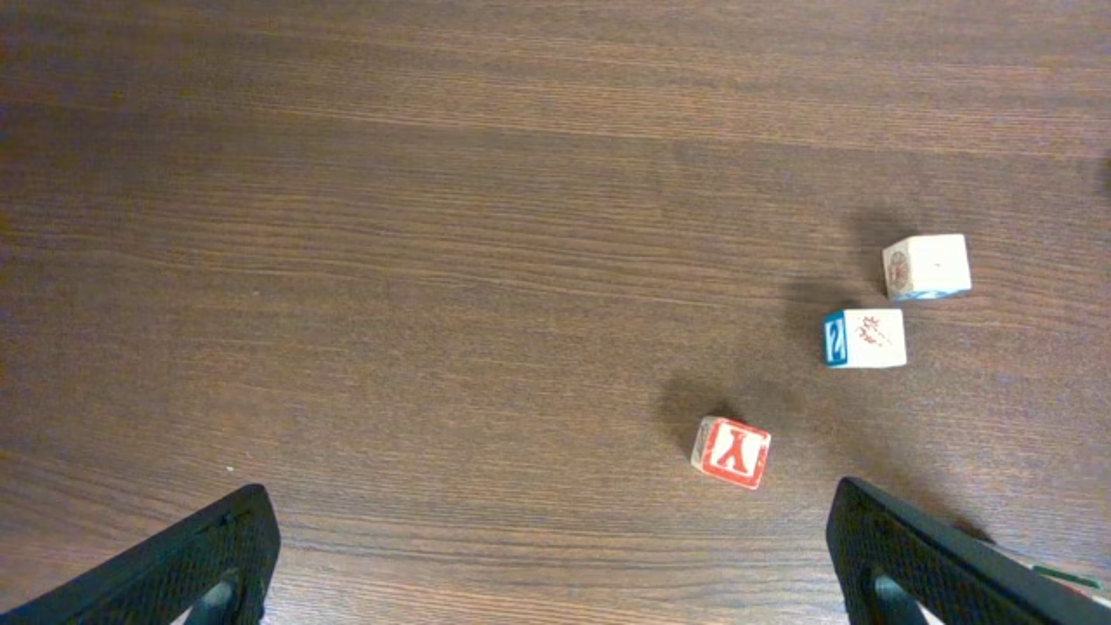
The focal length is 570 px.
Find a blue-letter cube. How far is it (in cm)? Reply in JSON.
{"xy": [863, 339], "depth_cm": 30.0}
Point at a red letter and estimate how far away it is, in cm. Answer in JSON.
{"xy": [731, 453], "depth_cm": 29.4}
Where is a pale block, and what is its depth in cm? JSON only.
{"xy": [924, 269], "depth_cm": 30.3}
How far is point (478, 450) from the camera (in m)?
0.333
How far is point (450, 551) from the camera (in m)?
0.325
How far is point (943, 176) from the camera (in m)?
0.343
